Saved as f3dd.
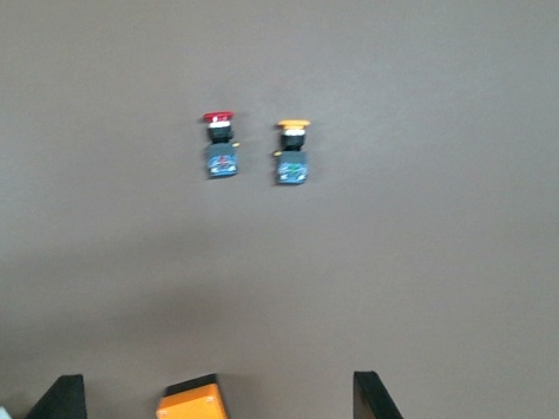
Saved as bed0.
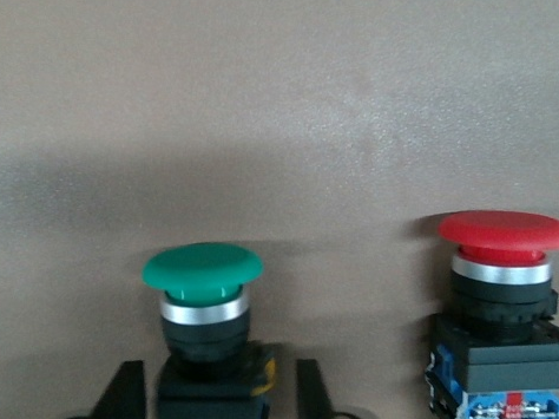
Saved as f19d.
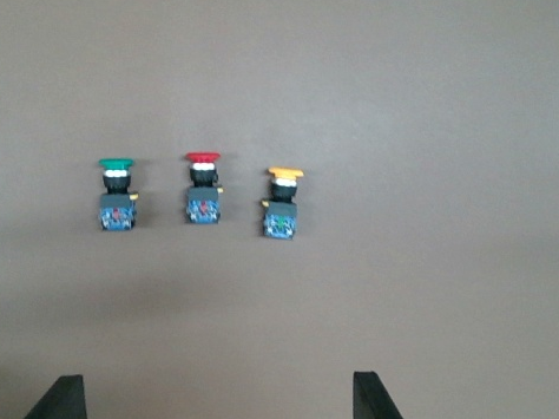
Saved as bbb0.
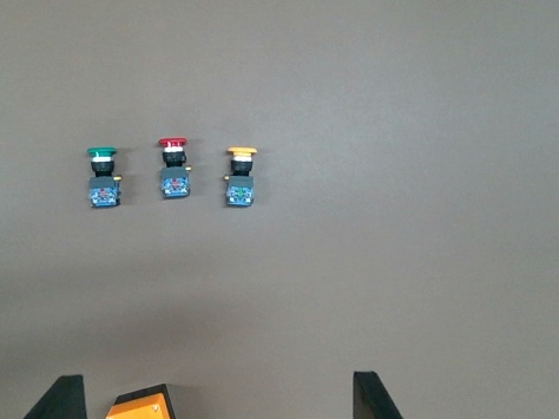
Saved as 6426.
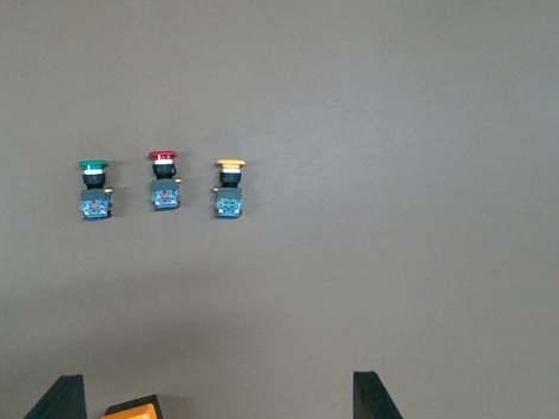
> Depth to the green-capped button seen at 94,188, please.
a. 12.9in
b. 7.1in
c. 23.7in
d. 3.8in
c
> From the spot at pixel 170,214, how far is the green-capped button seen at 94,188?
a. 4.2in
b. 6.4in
a
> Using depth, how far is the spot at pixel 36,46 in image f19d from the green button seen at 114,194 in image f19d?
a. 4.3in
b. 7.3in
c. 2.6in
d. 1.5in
b
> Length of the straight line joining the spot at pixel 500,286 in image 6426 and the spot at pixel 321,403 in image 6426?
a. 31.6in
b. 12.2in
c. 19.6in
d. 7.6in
b
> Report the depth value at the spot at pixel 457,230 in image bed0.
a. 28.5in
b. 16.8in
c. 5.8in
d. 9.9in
c
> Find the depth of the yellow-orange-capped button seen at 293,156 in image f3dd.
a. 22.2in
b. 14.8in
a
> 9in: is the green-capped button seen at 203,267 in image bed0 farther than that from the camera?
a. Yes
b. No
b
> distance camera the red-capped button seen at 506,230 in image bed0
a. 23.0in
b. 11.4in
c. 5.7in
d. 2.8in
c
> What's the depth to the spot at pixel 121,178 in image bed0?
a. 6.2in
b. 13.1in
a
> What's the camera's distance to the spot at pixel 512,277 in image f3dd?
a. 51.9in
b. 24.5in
b
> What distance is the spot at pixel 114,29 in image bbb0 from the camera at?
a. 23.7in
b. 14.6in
a
